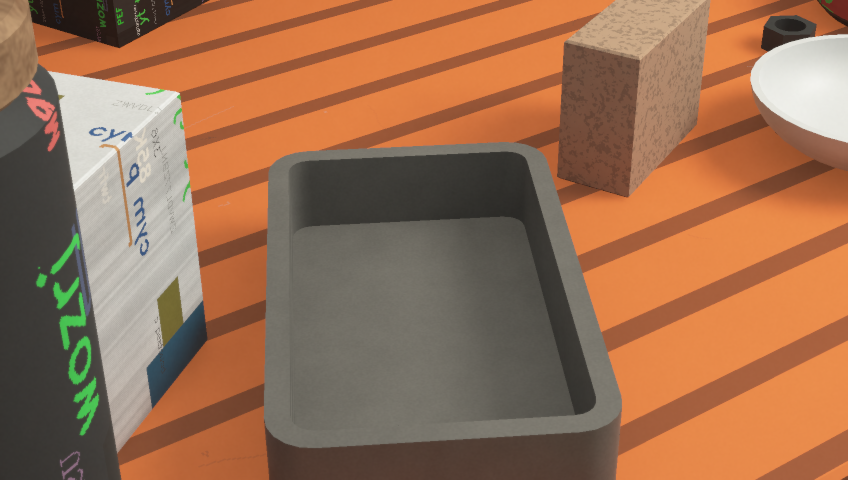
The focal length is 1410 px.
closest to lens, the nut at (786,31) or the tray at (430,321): the tray
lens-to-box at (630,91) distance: 47 centimeters
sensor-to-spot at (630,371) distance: 41 centimeters
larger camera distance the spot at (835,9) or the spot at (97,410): the spot at (835,9)
